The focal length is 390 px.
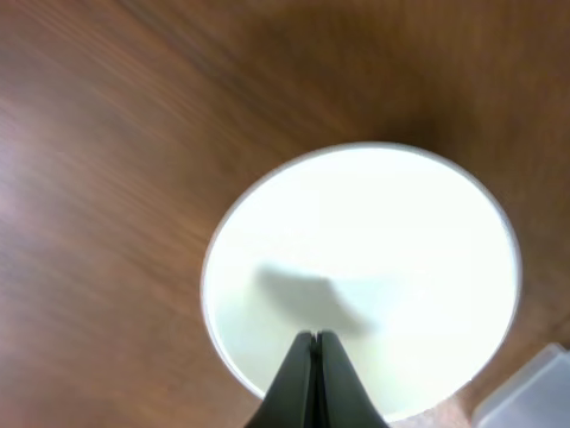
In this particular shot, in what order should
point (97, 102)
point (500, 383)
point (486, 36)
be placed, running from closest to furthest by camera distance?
point (486, 36) < point (97, 102) < point (500, 383)

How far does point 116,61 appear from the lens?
16.8cm

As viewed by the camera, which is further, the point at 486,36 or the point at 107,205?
the point at 107,205

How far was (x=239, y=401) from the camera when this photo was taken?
22.1 cm

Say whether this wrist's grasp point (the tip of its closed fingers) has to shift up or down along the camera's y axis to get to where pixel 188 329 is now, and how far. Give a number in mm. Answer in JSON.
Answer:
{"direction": "down", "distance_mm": 27}

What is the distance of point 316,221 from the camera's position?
0.172 meters

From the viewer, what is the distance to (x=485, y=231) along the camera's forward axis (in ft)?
0.478

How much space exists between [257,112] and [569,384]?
0.744 feet

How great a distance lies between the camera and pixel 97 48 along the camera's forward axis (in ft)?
0.546

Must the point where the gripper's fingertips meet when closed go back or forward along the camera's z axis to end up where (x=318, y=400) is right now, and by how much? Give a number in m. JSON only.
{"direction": "back", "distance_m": 0.027}

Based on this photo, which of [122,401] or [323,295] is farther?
[122,401]

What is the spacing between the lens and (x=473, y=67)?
157 millimetres

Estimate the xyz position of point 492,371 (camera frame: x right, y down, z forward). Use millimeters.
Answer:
(116, 89, 205)

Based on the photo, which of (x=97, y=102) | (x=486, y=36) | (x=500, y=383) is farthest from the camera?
(x=500, y=383)

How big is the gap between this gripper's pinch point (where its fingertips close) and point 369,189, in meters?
0.084

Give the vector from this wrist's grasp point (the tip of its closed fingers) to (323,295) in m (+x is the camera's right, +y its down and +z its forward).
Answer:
(0.011, 0.006, 0.091)

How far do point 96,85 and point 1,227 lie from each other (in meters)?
0.086

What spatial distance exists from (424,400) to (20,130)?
21.1 centimetres

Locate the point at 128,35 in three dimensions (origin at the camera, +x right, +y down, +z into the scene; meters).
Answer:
(-0.064, -0.073, 0.164)

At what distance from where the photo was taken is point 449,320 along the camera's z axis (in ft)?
0.535

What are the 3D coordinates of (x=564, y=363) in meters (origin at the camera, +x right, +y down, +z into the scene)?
(0.156, 0.083, 0.200)

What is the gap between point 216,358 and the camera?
0.213 metres

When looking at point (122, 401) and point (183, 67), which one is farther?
point (122, 401)

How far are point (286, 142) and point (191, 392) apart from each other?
0.151m

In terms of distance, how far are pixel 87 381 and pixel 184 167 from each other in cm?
13.7

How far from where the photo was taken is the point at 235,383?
0.714 ft

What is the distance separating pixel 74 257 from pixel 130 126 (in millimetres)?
73
